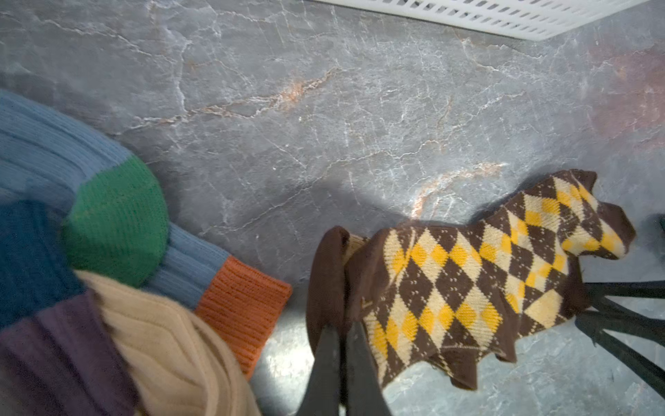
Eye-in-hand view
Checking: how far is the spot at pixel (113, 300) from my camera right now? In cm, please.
About 9.7 centimeters.
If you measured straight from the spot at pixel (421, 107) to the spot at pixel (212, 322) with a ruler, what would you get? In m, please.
I'd say 0.190 meters.
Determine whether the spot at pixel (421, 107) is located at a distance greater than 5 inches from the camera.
Yes.
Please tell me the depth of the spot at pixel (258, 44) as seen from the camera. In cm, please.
Roughly 14.5 centimeters.
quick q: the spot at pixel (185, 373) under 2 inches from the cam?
No.
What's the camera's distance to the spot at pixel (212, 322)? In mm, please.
Its depth is about 122 millimeters.
